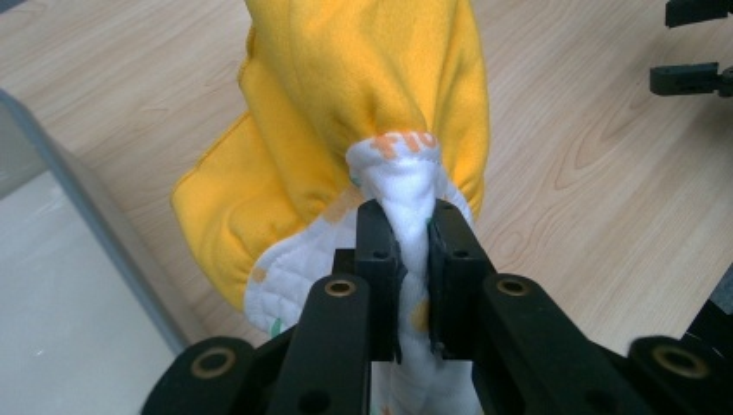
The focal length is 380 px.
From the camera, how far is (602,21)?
0.368 meters

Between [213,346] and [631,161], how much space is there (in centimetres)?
36.4

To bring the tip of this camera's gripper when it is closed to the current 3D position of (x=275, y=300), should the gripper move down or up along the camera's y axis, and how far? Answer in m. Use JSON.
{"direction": "down", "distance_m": 0.029}

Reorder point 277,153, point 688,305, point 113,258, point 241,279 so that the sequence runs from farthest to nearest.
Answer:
point 688,305 → point 113,258 → point 241,279 → point 277,153

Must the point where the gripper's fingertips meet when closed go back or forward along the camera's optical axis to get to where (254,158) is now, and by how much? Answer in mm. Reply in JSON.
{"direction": "forward", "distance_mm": 56}

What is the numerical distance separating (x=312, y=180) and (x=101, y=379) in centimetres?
22.7

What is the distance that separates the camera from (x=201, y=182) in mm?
179

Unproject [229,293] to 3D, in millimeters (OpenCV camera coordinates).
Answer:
(-62, 38, 169)

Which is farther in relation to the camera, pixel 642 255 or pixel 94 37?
pixel 94 37

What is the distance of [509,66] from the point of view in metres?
0.344

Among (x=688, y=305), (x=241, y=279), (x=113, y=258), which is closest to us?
(x=241, y=279)

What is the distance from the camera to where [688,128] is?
1.082 ft

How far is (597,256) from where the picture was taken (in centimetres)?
28.7

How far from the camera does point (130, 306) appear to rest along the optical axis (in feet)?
0.853

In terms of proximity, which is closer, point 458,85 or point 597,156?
point 458,85

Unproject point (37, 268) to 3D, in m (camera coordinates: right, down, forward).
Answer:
(-0.236, 0.044, 0.267)

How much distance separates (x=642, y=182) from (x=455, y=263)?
318 mm

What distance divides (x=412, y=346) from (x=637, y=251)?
0.287 meters

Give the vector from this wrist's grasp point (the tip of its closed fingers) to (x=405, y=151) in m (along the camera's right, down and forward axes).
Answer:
(-0.001, -0.020, -0.027)

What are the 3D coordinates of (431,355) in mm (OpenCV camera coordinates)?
(15, 33, 85)

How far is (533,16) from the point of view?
0.366 m

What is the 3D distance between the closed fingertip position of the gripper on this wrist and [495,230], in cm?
19.9

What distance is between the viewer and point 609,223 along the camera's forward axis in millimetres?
297

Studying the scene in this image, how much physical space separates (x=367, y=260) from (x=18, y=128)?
293mm

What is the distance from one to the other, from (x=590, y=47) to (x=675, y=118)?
0.324ft

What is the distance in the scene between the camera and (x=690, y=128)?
1.083 feet

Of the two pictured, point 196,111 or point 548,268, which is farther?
point 196,111
